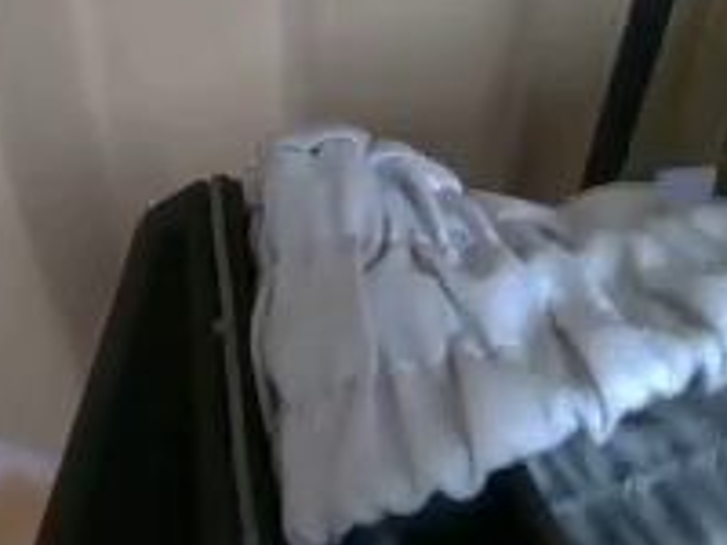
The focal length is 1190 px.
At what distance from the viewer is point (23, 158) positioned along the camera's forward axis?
0.778 metres

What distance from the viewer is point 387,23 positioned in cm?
93.1

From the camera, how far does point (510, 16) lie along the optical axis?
0.954 meters

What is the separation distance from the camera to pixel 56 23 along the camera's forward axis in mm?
763

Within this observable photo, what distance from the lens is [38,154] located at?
0.797 meters

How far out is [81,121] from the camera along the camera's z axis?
32.83 inches

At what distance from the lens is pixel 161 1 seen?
777 mm

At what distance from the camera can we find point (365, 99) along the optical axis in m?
0.983

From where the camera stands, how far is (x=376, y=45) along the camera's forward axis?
3.102 feet
